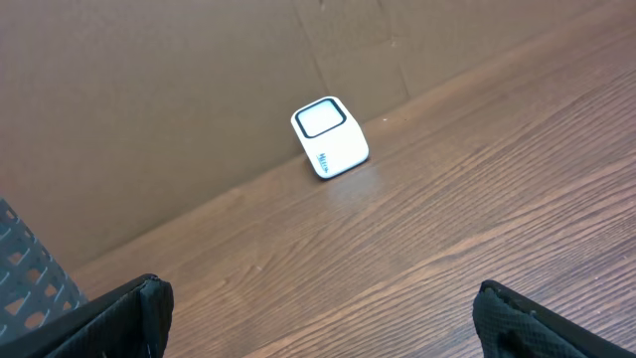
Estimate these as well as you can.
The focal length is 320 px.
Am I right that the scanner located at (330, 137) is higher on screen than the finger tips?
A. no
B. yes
B

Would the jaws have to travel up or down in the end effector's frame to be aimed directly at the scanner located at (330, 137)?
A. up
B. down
B

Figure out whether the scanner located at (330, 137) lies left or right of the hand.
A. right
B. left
A

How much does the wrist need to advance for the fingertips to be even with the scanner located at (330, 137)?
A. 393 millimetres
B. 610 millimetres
A

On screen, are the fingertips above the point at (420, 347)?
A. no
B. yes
B

